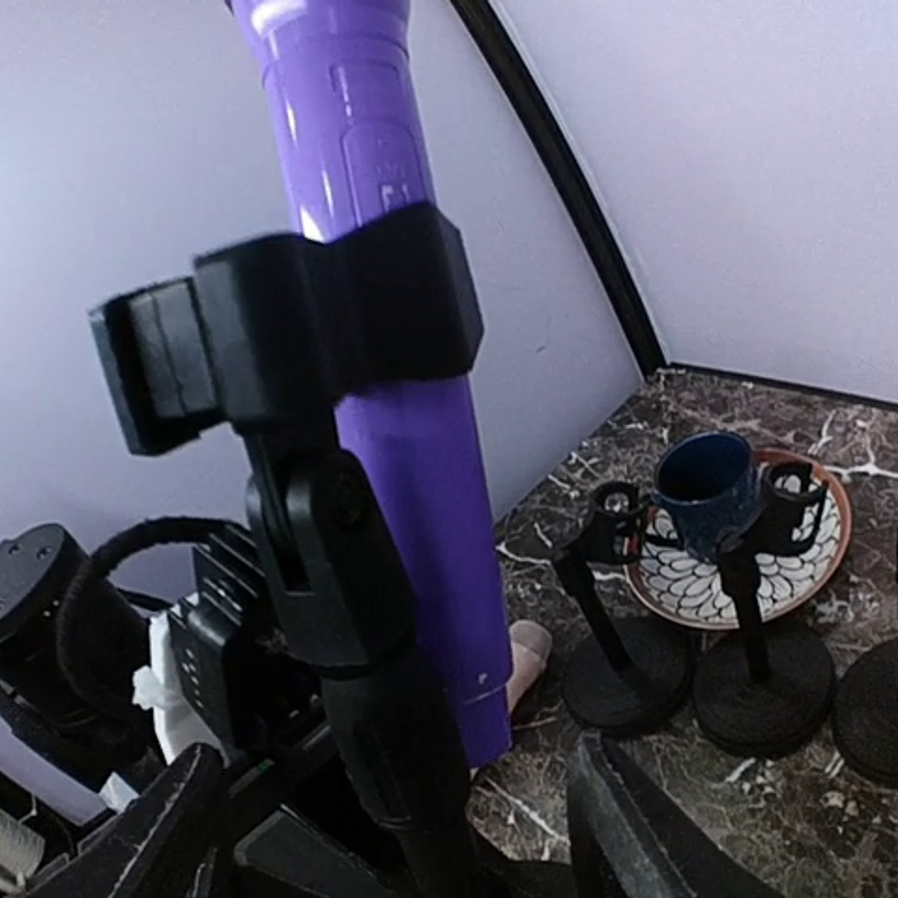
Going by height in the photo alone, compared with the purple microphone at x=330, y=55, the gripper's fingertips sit lower.
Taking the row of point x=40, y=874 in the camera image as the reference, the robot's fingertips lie above it.
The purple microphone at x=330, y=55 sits 126 millimeters from the gripper's fingertips.
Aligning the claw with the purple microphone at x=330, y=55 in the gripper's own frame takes 13 millimeters to the left and 109 millimeters up.
